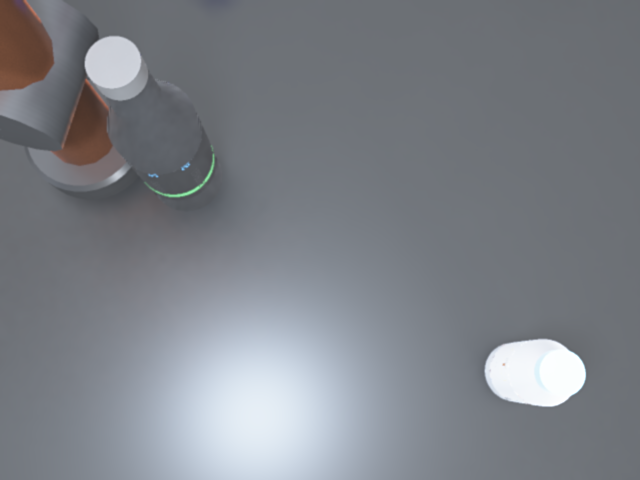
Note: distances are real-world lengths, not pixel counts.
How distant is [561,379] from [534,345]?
0.04 meters

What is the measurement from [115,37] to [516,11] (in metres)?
0.40

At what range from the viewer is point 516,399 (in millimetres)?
526

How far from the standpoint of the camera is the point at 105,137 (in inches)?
21.67

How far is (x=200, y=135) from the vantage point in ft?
1.59

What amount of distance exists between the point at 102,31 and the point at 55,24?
0.20 meters

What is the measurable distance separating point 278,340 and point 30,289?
21.2 cm

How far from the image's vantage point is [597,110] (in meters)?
0.62

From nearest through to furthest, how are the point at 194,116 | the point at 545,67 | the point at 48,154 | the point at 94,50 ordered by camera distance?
the point at 94,50, the point at 194,116, the point at 48,154, the point at 545,67

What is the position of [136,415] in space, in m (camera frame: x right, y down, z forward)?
(-0.149, 0.143, 0.566)

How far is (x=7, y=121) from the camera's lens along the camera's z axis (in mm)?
426

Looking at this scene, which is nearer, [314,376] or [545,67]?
[314,376]

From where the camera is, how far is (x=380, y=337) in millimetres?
580

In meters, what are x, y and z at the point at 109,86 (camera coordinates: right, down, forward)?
(-0.113, -0.082, 0.373)

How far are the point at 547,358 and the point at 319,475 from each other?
21.0 centimetres

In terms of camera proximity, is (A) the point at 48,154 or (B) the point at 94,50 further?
(A) the point at 48,154

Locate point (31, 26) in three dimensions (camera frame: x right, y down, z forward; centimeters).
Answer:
(-16.4, -12.2, 39.7)

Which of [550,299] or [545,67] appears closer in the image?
[550,299]

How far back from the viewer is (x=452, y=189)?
1.982 ft

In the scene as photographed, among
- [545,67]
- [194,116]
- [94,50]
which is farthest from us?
[545,67]

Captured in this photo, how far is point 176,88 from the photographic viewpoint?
0.46m

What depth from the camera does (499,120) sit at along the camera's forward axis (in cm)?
61.6

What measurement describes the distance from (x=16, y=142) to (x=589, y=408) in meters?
0.48
